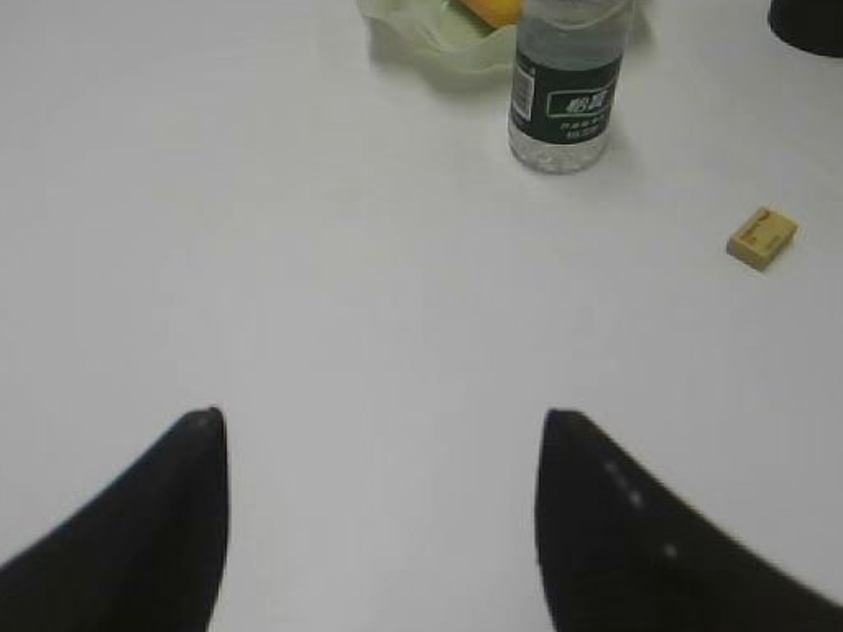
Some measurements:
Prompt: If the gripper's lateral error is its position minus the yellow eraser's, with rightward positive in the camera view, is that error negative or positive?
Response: negative

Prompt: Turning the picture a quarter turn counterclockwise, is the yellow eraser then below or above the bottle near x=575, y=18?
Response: above

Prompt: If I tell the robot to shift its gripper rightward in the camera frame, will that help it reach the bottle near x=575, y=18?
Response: yes

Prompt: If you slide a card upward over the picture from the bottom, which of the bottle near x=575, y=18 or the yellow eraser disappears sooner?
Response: the yellow eraser

